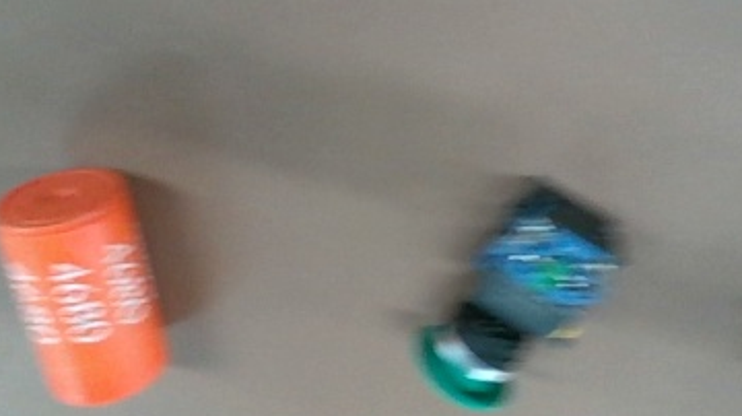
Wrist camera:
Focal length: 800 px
How wide must the gripper open to fit around the orange cylinder? Roughly is fine. Tell me briefly.
Answer:
The orange cylinder: about 2 in.
How far is the orange cylinder from me, looking through this camera? Roughly is fine. Tell me briefly.
Answer:
11 in, roughly.
How long does the orange cylinder measure from end to end? Roughly is fine. Tell me briefly.
Answer:
close to 4 in
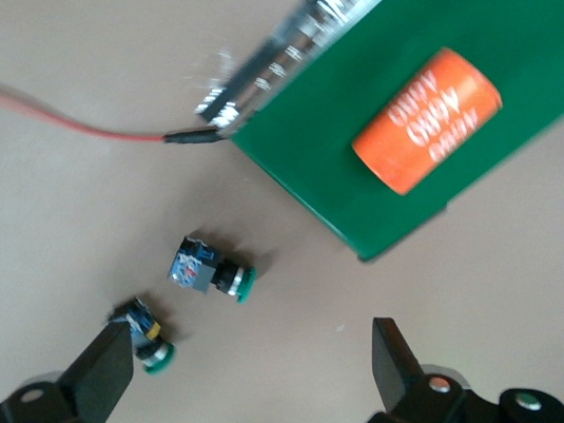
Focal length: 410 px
How far is the orange cylinder from me, looking through this camera? Roughly is fine. Tell me briefly.
Answer:
9 in, roughly.
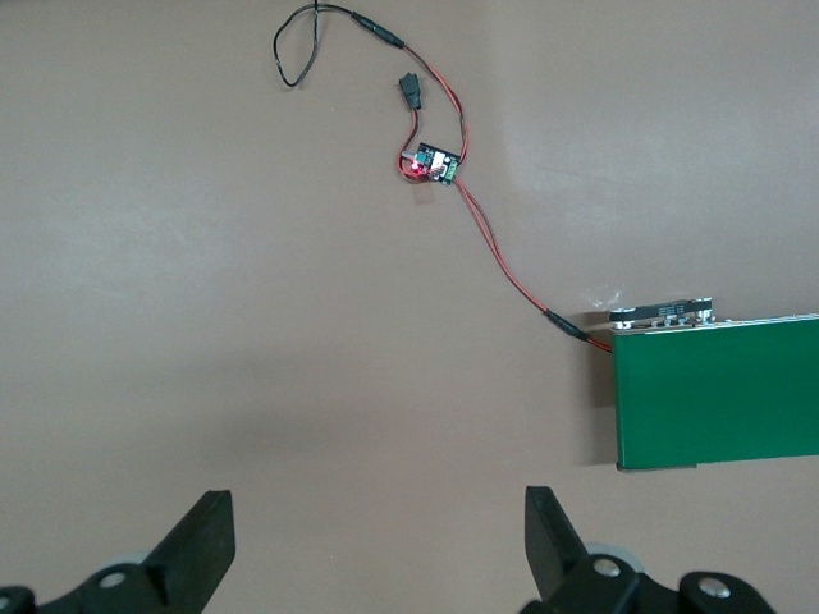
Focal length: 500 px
How far is the small circuit board at pixel [433, 163] from me, looking through this camera? Roughly is fine. Tell me briefly.
Answer:
22 in, roughly.
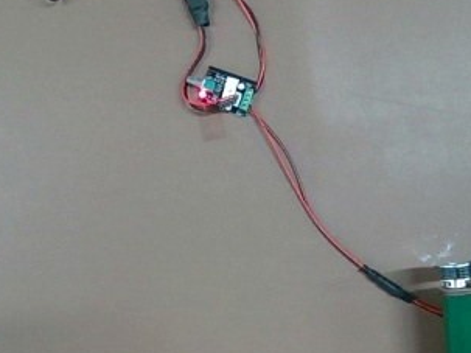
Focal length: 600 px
How far is the small circuit board at pixel [226, 90] from me, looking through this camera? Roughly is fine. Tell me briefly.
Answer:
22 in, roughly.
